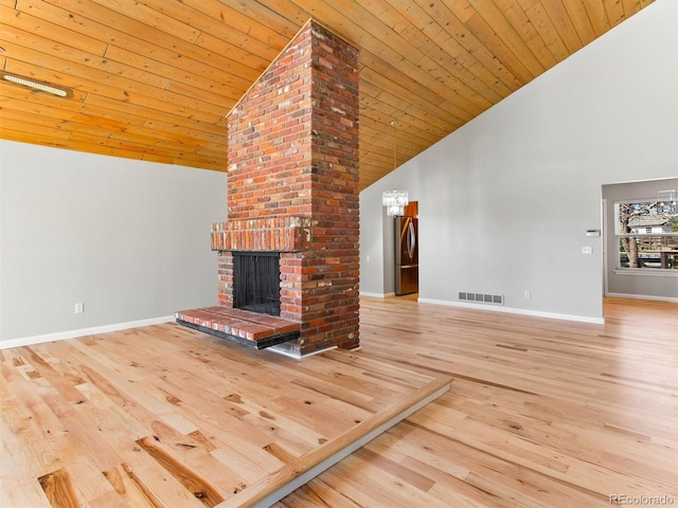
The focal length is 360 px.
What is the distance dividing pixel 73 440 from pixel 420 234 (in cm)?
607

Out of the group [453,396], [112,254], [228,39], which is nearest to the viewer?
[453,396]

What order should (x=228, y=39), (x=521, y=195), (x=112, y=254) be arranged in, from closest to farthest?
(x=228, y=39)
(x=112, y=254)
(x=521, y=195)

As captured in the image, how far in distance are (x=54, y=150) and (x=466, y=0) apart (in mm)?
4838

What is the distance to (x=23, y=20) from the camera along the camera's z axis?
2723 mm

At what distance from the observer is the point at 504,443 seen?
2.08 m

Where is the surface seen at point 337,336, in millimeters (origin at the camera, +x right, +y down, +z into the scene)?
(-16, 832, 3639)

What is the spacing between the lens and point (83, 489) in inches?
62.3

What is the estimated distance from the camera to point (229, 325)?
334 centimetres

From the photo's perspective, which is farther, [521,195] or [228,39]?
[521,195]

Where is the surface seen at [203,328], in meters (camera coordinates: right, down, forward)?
(-1.36, 0.75, 3.61)

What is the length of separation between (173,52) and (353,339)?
10.8 feet

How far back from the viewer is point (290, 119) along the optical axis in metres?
3.54

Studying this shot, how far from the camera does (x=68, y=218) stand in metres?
4.36

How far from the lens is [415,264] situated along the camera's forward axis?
834 cm

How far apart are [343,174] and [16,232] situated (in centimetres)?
371

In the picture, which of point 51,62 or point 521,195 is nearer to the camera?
point 51,62

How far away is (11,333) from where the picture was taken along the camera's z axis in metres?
3.99

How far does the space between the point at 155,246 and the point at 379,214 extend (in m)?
4.38

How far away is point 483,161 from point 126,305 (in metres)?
5.98

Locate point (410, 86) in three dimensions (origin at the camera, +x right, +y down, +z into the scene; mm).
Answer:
(939, -2204, 4711)

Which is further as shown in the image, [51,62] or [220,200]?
[220,200]

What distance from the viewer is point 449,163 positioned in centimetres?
659
